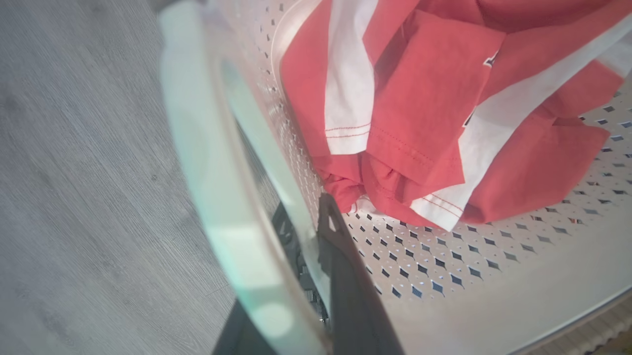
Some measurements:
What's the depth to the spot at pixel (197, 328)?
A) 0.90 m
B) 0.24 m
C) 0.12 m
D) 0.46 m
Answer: D
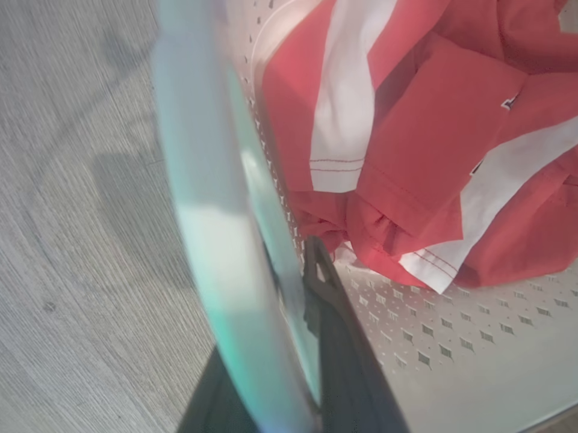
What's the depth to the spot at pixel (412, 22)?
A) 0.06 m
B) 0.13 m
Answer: B
